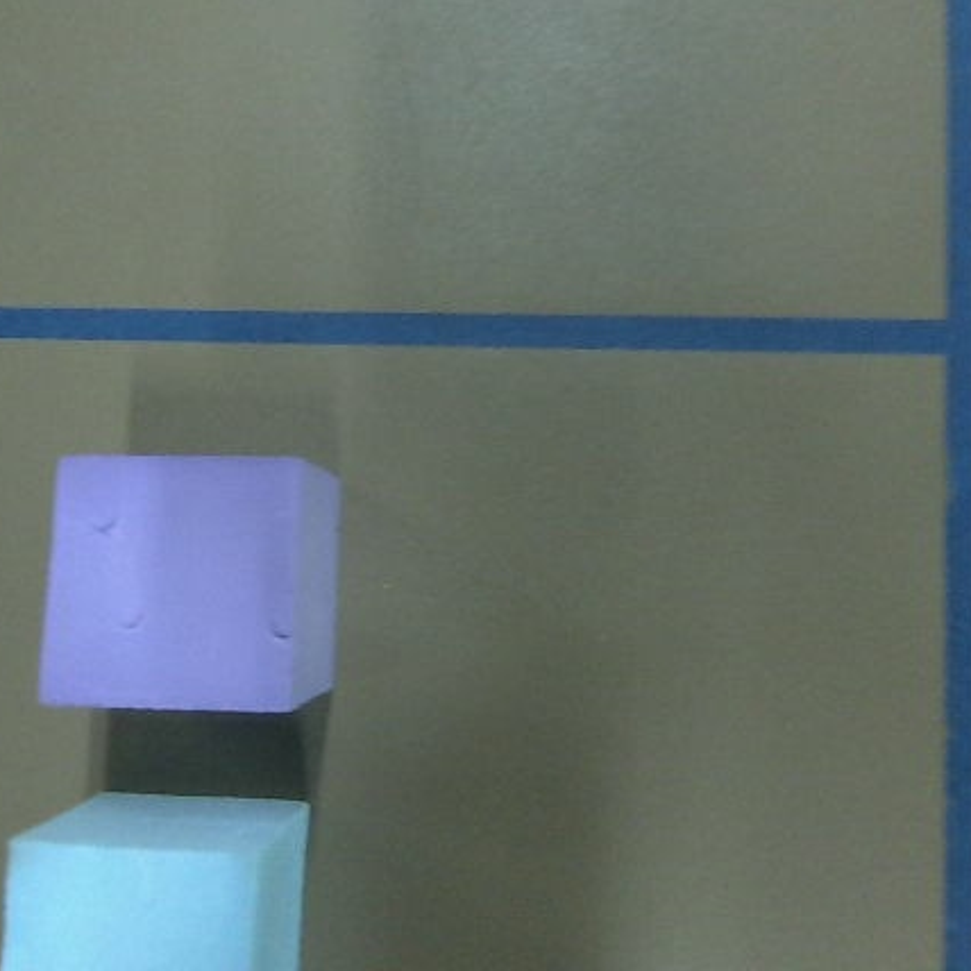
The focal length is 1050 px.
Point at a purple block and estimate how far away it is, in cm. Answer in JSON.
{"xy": [191, 563], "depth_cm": 24.9}
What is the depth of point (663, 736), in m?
0.291
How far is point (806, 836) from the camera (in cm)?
28.4
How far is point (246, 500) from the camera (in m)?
0.250
